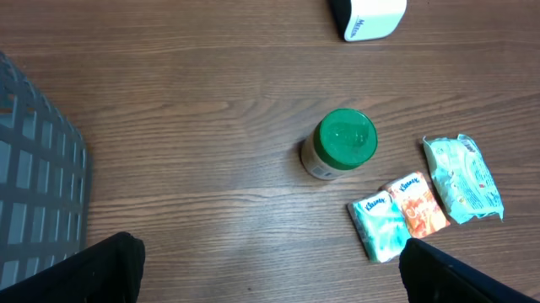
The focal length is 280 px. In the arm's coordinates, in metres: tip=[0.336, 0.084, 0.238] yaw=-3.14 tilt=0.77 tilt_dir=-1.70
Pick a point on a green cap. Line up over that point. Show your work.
Green cap: pixel (346, 131)
Going straight down, the gripper lands at: (243, 241)
Gap right in the image ≈ 0.103 m
Gap up in the image ≈ 0.113 m
Image right, in the arm's axes = (cos(yaw), sin(yaw)) = (cos(-3.14), sin(-3.14)) = (-1.000, -0.002)
Image up, in the arm's axes = (-sin(yaw), cos(yaw)) = (0.002, -1.000)
Move = gap right × image right + gap up × image up = 0.103 × (-1.000, -0.002) + 0.113 × (0.002, -1.000) = (-0.103, -0.113) m
New position = tip + move = (0.336, 0.084) + (-0.103, -0.113) = (0.233, -0.029) m
Distance to move = √((-0.103)² + (-0.113)²) = 0.153 m
Already lined up (within 0.02 m)? 0.153 ≥ 0.02, so no
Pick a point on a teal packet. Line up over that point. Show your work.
Teal packet: pixel (461, 177)
Going straight down, the gripper lands at: (243, 241)
Gap right in the image ≈ 0.285 m
Gap up in the image ≈ 0.083 m
Image right, in the arm's axes = (cos(yaw), sin(yaw)) = (cos(-3.14), sin(-3.14)) = (-1.000, -0.002)
Image up, in the arm's axes = (-sin(yaw), cos(yaw)) = (0.002, -1.000)
Move = gap right × image right + gap up × image up = 0.285 × (-1.000, -0.002) + 0.083 × (0.002, -1.000) = (-0.285, -0.084) m
New position = tip + move = (0.336, 0.084) + (-0.285, -0.084) = (0.051, 0.000) m
Distance to move = √((-0.285)² + (-0.084)²) = 0.297 m
Already lined up (within 0.02 m)? 0.297 ≥ 0.02, so no
